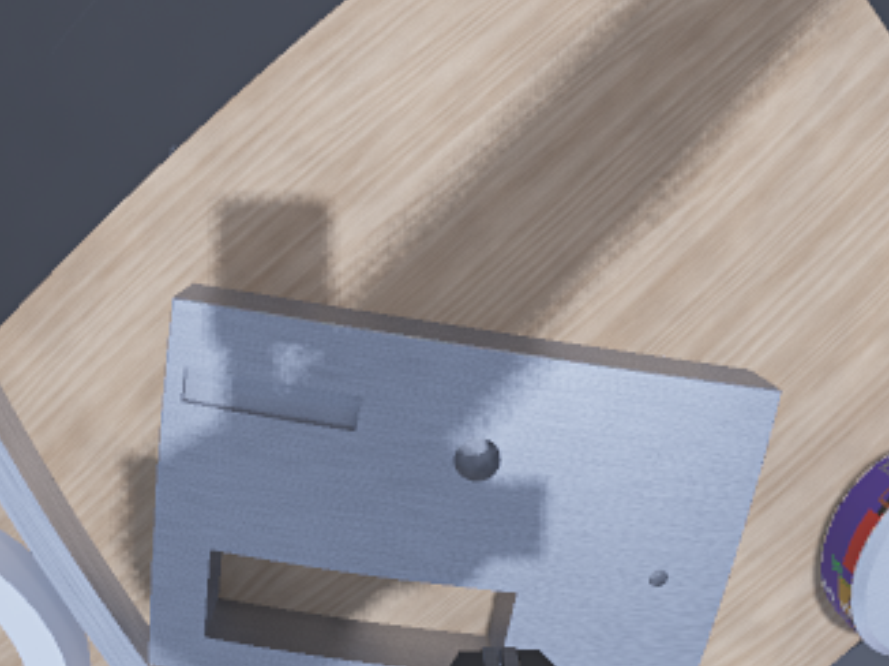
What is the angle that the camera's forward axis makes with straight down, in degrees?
13°
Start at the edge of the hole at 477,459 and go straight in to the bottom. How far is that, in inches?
1 inch
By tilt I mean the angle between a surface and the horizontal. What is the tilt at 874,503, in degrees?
89°
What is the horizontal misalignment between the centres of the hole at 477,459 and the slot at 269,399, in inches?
3 inches
